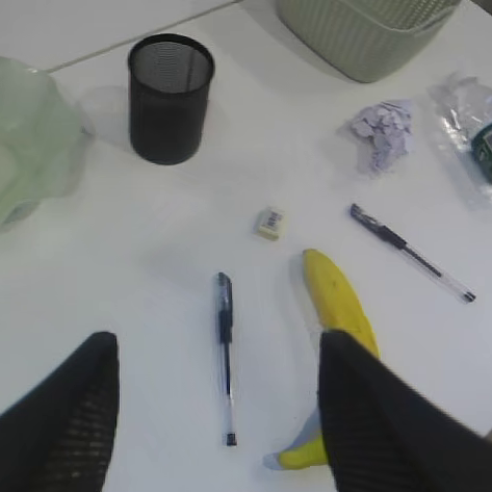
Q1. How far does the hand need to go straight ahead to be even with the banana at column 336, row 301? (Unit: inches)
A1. 11.8

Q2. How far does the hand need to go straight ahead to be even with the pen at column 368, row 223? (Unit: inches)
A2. 15.8

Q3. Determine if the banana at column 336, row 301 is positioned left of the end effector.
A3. Nope

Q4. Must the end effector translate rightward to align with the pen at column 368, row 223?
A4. Yep

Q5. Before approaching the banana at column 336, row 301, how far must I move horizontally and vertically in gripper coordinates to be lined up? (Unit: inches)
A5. right by 4.2; down by 5.7

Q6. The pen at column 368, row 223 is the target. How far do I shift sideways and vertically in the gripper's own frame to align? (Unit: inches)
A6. right by 6.3; down by 4.3

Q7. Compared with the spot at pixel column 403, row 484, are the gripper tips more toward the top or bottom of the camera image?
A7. Top

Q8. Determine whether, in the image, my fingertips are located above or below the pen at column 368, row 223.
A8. Below

